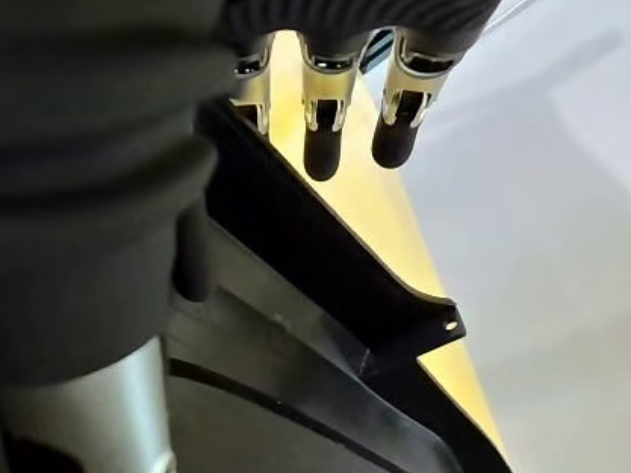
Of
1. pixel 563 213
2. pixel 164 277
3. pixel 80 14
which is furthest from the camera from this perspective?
pixel 563 213

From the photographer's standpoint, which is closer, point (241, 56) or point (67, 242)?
point (67, 242)

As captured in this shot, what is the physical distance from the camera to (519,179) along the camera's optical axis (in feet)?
2.99

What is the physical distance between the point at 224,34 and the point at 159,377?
0.06m

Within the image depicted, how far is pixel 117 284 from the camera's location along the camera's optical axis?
62 mm

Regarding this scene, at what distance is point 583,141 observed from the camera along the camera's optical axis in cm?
87.1

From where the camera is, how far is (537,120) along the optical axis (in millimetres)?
958

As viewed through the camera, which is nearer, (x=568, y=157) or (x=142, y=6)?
(x=142, y=6)

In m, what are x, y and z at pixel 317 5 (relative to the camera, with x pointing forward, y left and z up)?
(0.082, 0.000, 0.039)

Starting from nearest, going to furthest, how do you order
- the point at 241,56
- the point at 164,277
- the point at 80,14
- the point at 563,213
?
the point at 80,14 → the point at 164,277 → the point at 241,56 → the point at 563,213

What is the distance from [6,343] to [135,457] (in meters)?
0.03

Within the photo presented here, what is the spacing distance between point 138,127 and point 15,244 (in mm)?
19

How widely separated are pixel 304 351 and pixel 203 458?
0.08 metres

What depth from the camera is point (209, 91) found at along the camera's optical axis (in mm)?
63

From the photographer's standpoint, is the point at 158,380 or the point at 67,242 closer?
the point at 67,242

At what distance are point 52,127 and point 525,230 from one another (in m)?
0.89

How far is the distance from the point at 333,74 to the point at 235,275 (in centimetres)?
8.5

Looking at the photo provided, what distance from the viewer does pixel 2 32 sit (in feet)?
0.14

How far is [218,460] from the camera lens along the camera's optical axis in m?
0.13

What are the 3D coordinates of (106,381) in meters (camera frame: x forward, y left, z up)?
(0.069, 0.031, -0.021)

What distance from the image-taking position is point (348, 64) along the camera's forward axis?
0.509ft

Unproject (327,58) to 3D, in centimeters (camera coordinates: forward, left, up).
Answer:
(14.7, -0.4, 5.4)

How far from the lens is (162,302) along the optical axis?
0.07 meters
